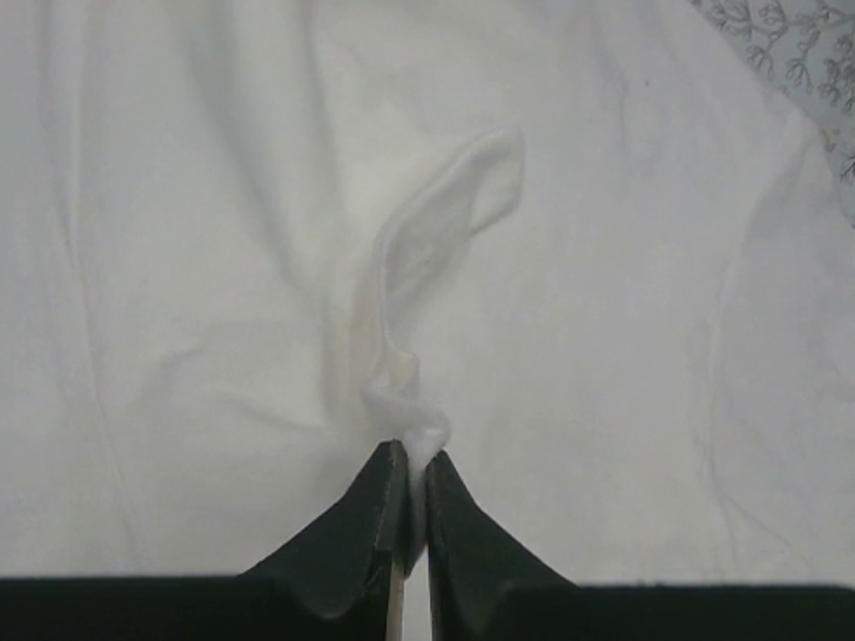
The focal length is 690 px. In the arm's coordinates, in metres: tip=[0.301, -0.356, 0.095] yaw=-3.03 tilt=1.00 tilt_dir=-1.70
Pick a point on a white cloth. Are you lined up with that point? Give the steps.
White cloth: pixel (185, 192)
Going straight down, the gripper lands at: (330, 454)
Error right in the image: about -0.047 m
Error up in the image: about 0.082 m
Image right, in the arm's axes = (cos(yaw), sin(yaw)) = (cos(-3.03), sin(-3.03)) = (-0.994, -0.111)
Image up, in the arm's axes = (-sin(yaw), cos(yaw)) = (0.111, -0.994)
Move = error right * image right + error up * image up = -0.047 * (-0.994, -0.111) + 0.082 * (0.111, -0.994) = (0.056, -0.076) m
Target = tip + move = (0.301, -0.356) + (0.056, -0.076) = (0.357, -0.432) m
Distance to move = sqrt(0.056^2 + (-0.076)^2) = 0.094 m
Lined up (within 0.02 m)? 0.094 >= 0.02, so no
